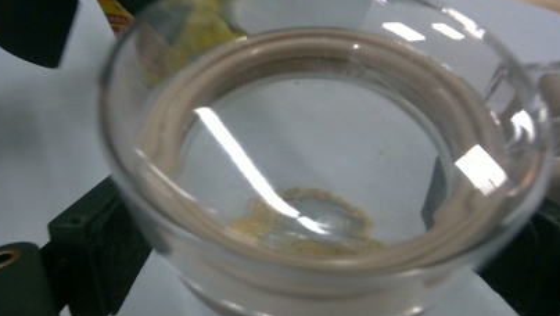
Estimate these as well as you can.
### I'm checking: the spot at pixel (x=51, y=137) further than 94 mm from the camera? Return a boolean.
True

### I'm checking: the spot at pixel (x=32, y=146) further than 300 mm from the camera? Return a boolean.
False

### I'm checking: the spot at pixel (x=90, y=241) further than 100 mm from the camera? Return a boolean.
False

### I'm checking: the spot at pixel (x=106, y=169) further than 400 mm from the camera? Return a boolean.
False

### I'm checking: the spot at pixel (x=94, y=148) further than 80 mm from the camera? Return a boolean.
True

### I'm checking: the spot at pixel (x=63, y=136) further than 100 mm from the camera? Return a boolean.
True

